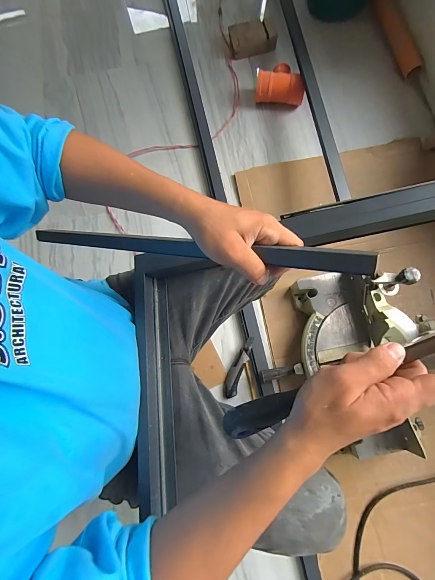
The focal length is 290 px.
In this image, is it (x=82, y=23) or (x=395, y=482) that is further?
(x=82, y=23)

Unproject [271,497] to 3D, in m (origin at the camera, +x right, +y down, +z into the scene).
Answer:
(0.044, 0.169, 0.238)

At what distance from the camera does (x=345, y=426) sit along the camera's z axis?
0.737ft

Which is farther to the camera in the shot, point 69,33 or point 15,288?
point 69,33

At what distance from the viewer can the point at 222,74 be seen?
1.07m

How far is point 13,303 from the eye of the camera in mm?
237

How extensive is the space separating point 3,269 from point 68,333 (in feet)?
0.28

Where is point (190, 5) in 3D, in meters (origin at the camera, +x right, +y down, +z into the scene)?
(-0.110, -1.166, 1.198)

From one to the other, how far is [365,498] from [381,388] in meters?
0.71

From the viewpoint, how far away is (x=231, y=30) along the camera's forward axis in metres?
1.06

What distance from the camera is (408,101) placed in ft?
3.29

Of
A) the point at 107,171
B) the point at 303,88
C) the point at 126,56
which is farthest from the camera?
the point at 126,56

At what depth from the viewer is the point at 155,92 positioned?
1055mm

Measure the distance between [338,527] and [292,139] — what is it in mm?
1041

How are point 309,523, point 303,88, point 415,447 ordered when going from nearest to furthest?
point 309,523 → point 415,447 → point 303,88

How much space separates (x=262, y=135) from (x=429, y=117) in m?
0.56

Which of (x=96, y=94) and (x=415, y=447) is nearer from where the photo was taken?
(x=415, y=447)

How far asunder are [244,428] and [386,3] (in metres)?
1.51

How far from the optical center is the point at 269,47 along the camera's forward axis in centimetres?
106.4

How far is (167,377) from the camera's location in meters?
0.46

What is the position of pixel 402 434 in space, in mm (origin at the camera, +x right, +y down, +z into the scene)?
(425, 332, 674)

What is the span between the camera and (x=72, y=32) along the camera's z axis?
4.119 feet

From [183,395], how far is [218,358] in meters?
0.37
